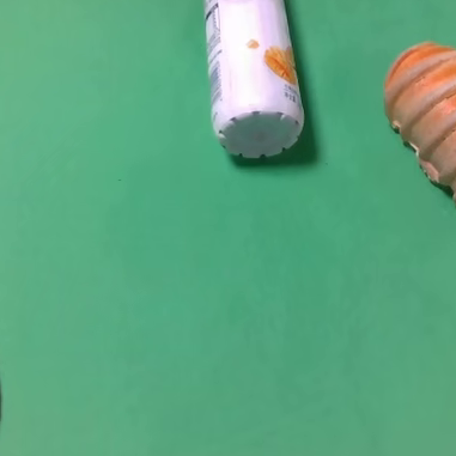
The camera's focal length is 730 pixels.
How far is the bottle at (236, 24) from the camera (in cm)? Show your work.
Real size ≈ 4.1 cm
Edge pixels: (206, 30), (285, 17)
Size in pixels = sqrt((285 - 206)^2 + (30 - 17)^2) = 80 px
Depth = focal length * real size / size in pixels = 730 * 4.1 / 80 = 37.4 cm
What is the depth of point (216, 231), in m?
0.35
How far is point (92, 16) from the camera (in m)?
0.44
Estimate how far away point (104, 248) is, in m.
0.34
